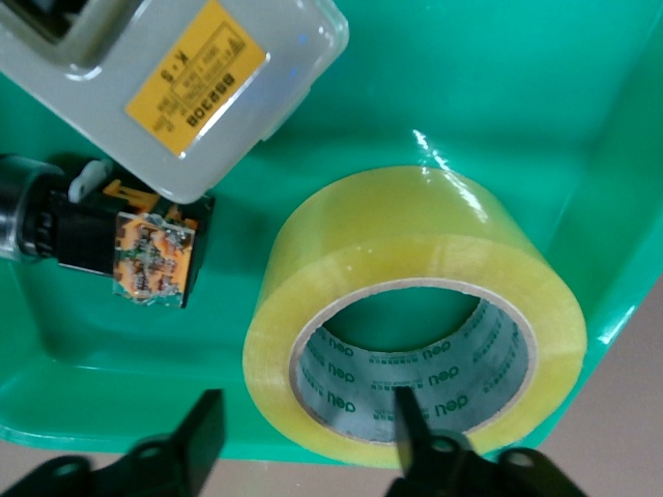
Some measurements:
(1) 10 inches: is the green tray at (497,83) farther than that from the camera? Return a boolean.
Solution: false
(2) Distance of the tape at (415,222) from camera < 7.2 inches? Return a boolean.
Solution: true
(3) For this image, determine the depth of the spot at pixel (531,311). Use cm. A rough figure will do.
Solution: 11 centimeters
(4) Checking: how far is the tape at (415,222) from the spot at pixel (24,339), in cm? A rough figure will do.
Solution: 18 centimeters
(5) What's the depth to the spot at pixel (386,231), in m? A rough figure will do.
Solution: 0.11 meters
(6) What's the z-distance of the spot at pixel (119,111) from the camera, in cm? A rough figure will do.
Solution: 8 centimeters
